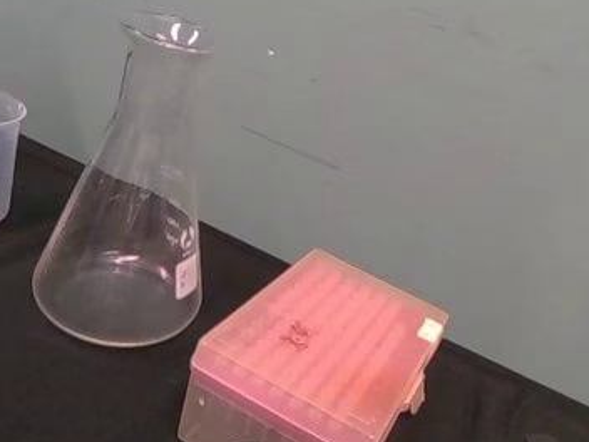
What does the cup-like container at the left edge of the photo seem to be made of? It seems to be made of translucent plastic.
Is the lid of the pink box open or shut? The lid of the pink box is shut.
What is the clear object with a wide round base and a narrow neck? A conical flask
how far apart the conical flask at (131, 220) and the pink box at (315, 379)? It comes to 4.5 inches.
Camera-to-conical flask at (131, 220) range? It's about 12.2 inches away.
